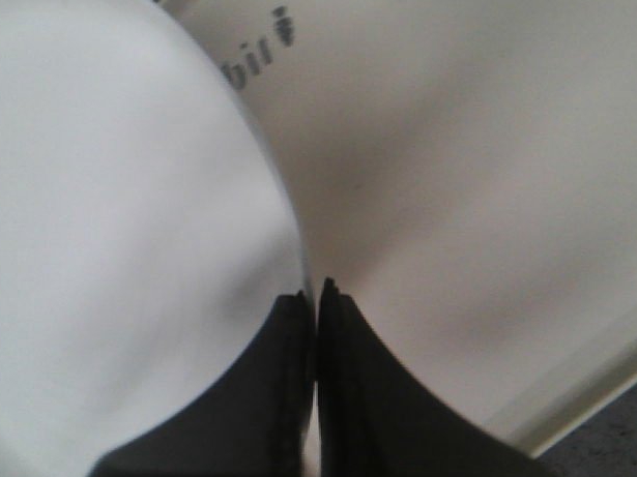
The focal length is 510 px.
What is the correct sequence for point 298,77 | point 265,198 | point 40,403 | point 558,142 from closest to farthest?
1. point 265,198
2. point 40,403
3. point 558,142
4. point 298,77

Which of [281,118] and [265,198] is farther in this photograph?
[281,118]

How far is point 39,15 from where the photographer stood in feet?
0.501

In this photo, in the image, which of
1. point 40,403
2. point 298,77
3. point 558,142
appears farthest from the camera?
point 298,77

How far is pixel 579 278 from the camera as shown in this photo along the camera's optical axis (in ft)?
0.684

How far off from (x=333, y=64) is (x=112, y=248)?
0.130 metres

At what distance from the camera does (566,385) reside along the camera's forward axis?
209 mm

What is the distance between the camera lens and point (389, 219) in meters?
0.225

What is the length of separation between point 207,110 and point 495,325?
0.145 metres

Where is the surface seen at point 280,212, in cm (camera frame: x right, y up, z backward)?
(-1.1, 0.8, -15.1)

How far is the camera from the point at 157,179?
0.157 metres

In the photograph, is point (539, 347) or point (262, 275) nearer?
point (262, 275)

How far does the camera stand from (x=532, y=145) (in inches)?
8.28

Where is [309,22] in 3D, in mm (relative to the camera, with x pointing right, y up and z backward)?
(-4, 100, -232)

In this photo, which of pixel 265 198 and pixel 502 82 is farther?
pixel 502 82

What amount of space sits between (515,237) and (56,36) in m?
0.182

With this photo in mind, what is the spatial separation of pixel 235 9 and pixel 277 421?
22.1 centimetres

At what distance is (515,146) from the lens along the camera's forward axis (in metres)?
0.212

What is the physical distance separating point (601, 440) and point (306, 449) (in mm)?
121

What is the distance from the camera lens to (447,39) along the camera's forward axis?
219 millimetres

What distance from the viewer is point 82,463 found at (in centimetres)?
17.6

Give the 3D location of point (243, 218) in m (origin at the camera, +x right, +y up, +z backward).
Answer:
(-0.022, 0.006, -0.153)

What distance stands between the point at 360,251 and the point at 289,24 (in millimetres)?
111
